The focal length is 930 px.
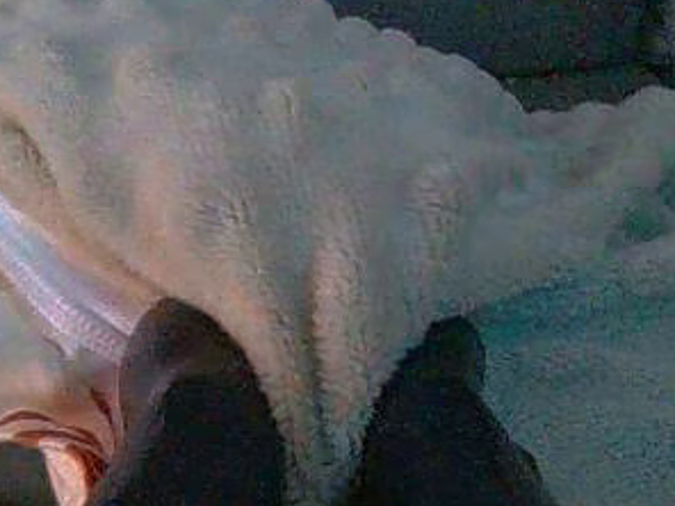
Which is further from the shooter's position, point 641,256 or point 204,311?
point 641,256

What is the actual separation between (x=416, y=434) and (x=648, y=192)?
78mm

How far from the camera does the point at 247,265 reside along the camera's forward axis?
0.08m

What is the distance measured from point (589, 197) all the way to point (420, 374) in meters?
0.06

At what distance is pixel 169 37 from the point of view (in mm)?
127

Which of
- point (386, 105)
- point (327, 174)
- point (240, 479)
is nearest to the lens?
point (240, 479)

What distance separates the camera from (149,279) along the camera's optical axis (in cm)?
9.3

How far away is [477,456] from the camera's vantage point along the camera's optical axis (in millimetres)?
67

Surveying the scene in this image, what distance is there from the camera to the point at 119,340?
0.11 m

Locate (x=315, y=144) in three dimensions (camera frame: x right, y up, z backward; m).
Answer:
(-0.002, 0.011, -0.096)

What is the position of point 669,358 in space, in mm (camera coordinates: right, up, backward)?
(38, -12, -110)

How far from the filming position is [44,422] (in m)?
0.13

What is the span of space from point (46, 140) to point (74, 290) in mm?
21

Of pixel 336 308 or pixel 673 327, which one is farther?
pixel 673 327

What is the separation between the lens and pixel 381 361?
0.246 feet

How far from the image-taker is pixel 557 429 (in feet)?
0.33

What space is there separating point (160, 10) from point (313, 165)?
62 millimetres

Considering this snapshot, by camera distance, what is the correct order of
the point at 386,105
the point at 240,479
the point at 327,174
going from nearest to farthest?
the point at 240,479 < the point at 327,174 < the point at 386,105

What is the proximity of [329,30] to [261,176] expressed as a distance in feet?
0.25

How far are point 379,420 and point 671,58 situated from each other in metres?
0.65

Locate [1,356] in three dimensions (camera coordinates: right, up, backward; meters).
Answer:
(-0.049, -0.015, -0.129)

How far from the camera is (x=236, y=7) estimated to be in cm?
15.5
